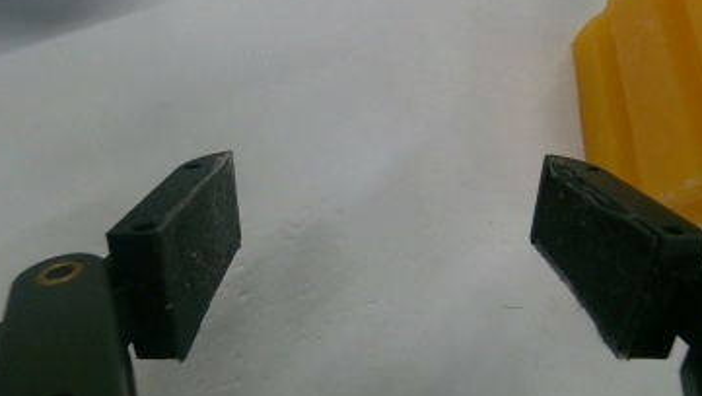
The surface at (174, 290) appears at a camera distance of 7.4 centimeters.
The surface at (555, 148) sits 17.6 centimeters from the camera.
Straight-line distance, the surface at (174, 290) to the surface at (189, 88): 10.5 centimeters.
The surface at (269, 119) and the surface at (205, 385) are 9.1 centimeters apart.
